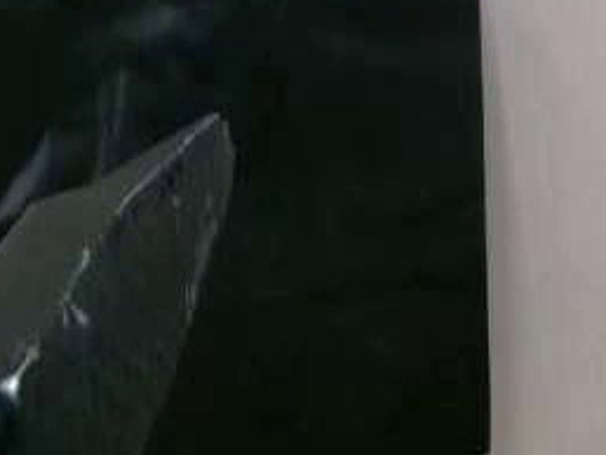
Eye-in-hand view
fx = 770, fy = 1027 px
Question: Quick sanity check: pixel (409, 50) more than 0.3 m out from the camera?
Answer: Yep

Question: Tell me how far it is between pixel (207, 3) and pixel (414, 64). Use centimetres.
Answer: 11.8 cm

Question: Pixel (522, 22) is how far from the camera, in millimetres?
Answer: 475 mm

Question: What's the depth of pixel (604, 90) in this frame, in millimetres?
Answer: 475 mm

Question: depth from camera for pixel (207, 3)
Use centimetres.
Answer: 44.0 cm

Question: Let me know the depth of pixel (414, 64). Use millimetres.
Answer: 419 mm

